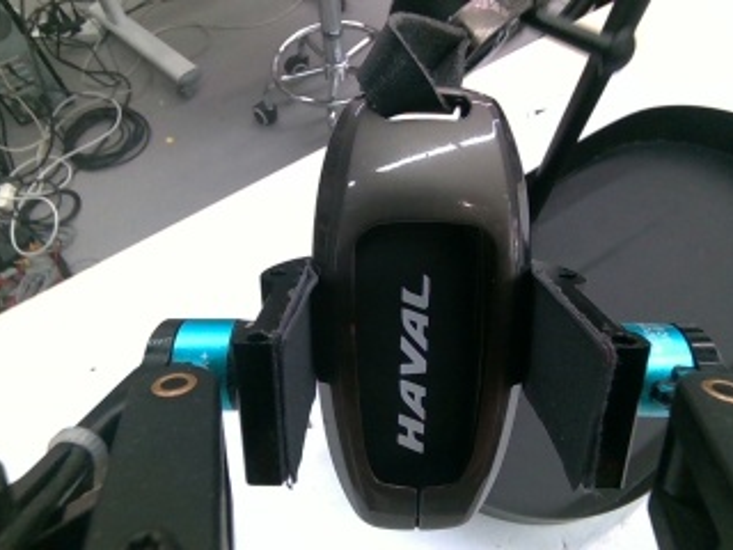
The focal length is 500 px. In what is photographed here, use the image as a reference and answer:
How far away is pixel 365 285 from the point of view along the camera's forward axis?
0.08 metres

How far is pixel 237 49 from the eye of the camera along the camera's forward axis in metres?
1.48

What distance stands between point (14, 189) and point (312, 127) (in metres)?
0.73

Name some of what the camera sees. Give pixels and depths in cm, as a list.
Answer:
- glossy dark car key fob [415,310]: 8.3 cm
- black strap [411,58]: 7.7 cm

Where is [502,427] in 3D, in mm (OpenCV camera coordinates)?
(24, 27, 88)

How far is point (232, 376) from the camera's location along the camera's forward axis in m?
0.08

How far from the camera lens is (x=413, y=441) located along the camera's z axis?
8.8 cm

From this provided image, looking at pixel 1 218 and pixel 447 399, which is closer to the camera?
pixel 447 399

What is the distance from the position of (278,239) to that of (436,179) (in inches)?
10.16

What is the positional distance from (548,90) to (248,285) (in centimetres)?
27.4

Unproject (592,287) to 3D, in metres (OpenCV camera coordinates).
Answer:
(0.130, 0.007, 0.284)

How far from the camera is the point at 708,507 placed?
5.6cm

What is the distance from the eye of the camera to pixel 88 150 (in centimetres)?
126.4

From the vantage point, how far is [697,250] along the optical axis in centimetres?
29.4

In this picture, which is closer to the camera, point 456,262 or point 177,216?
point 456,262

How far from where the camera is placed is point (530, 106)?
0.38 metres

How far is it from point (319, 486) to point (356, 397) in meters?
0.17

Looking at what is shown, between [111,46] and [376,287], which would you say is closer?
[376,287]
